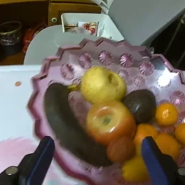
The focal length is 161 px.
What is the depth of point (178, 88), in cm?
27.5
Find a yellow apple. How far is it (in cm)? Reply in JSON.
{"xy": [103, 85], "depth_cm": 22.5}
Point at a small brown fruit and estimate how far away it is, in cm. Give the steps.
Location: (120, 148)
Edge pixels: (107, 155), (135, 145)
Size in pixels = √((135 − 107)² + (155 − 145)²) = 30 px
Actual size ≈ 3.4 cm
Depth = focal length × actual size ÷ size in pixels = 161 × 3.4 ÷ 30 = 18.2 cm
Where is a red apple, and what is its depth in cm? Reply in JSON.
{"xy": [109, 121], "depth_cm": 19.4}
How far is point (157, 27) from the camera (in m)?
0.431
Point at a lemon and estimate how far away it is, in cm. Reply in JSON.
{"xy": [134, 169], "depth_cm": 15.6}
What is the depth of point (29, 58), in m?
0.612
